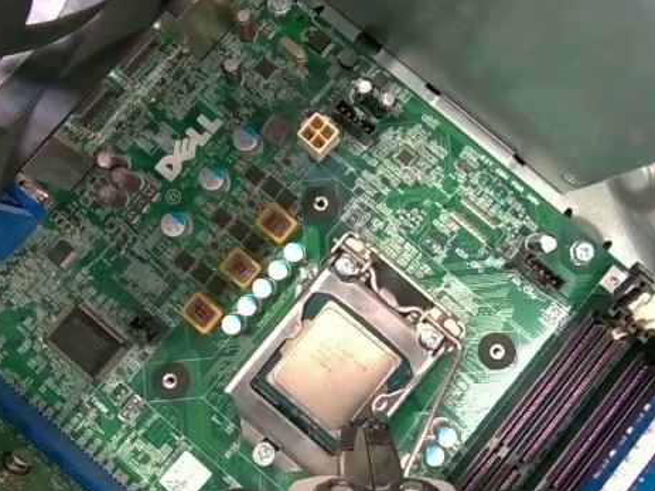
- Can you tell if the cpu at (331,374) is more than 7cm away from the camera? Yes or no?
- Yes
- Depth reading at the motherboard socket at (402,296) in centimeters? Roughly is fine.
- ~19cm
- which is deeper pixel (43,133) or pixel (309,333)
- Pixel (309,333)
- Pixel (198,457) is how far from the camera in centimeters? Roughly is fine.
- ~18cm
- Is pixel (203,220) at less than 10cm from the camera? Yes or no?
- No
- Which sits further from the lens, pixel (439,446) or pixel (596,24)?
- Pixel (439,446)
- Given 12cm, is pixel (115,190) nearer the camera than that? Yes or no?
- No
